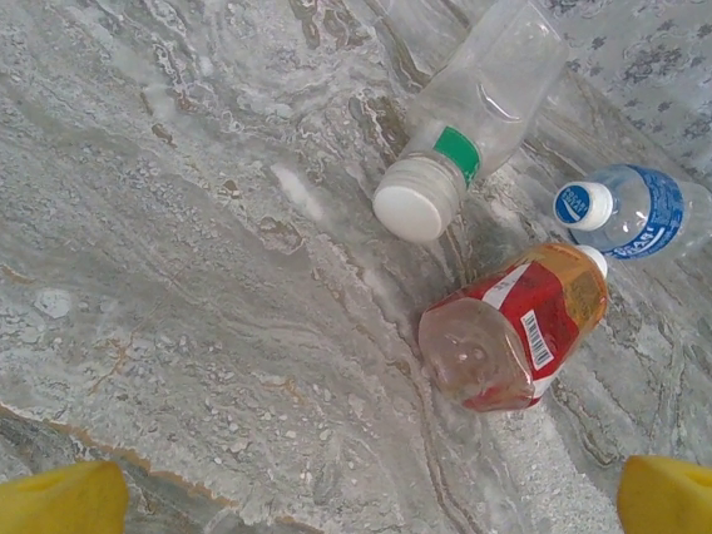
* **physical length of the red-labelled bottle @ x=497, y=341:** 10 cm
* **farthest of the blue-capped bottle @ x=629, y=212 and the red-labelled bottle @ x=497, y=341:** the blue-capped bottle
* **required jaw opening for the red-labelled bottle @ x=497, y=341:** 5 cm
